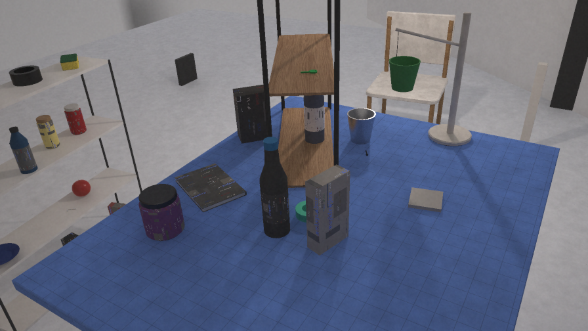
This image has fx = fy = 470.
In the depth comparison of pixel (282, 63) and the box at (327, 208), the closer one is the box at (327, 208).
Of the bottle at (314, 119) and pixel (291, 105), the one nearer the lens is the bottle at (314, 119).
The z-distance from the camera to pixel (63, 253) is 1.03 m.
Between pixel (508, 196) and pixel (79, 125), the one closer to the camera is pixel (508, 196).
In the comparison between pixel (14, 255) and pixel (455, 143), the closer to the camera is pixel (455, 143).
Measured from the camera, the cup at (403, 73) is 1.26 m away.
